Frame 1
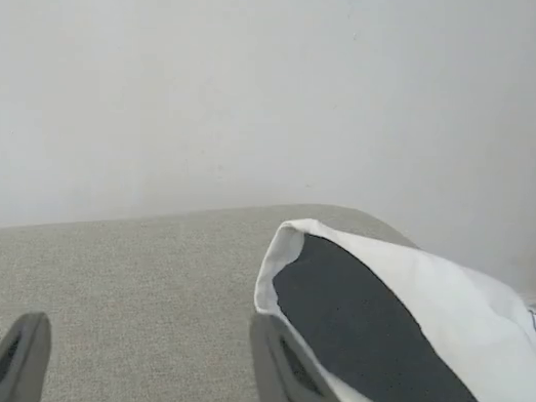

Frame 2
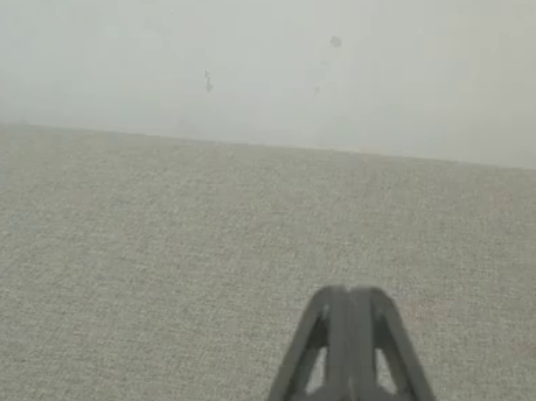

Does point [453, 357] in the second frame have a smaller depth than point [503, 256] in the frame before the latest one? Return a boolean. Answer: true
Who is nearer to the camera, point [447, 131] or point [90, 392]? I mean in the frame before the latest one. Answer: point [90, 392]
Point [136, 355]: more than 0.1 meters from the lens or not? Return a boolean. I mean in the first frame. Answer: true
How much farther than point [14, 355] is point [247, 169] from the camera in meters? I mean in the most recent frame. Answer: 0.159
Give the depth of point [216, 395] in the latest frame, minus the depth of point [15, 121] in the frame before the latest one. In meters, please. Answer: -0.250
